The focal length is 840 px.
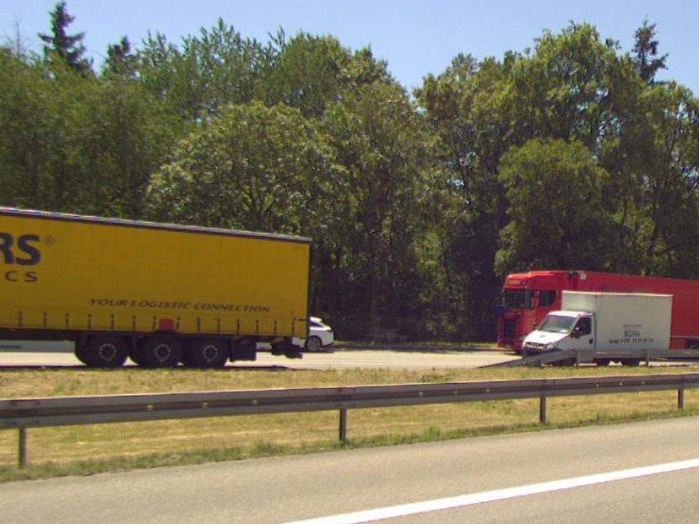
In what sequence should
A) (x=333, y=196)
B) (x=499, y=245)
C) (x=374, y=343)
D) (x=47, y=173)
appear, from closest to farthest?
(x=374, y=343)
(x=47, y=173)
(x=333, y=196)
(x=499, y=245)

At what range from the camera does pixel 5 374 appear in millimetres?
19800

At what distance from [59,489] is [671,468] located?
618 cm

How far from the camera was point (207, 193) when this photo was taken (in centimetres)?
3871

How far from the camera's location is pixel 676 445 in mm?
10311

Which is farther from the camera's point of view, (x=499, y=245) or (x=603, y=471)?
(x=499, y=245)

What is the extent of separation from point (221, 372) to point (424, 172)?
24.5m

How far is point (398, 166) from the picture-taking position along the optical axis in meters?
44.2

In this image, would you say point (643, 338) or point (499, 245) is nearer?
point (643, 338)

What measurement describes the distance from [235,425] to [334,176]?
25291 mm

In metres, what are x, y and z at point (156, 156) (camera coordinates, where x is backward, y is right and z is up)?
(-46.13, -9.79, 5.16)

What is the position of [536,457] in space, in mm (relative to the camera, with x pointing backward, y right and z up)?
(-9560, 2207, -2219)

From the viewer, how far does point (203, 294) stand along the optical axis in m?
24.2

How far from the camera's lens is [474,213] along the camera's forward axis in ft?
179

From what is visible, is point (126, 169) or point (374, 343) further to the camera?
point (126, 169)

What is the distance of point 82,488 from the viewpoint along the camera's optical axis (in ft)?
26.8

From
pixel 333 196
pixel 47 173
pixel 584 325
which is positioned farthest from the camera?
pixel 333 196

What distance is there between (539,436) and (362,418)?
6505 mm

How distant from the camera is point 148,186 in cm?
4051

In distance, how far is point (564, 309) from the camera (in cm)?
3132

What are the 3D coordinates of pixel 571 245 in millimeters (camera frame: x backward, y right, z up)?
(-45525, 12371, 945)

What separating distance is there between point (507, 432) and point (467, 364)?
17188 mm

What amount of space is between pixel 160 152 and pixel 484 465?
42048mm
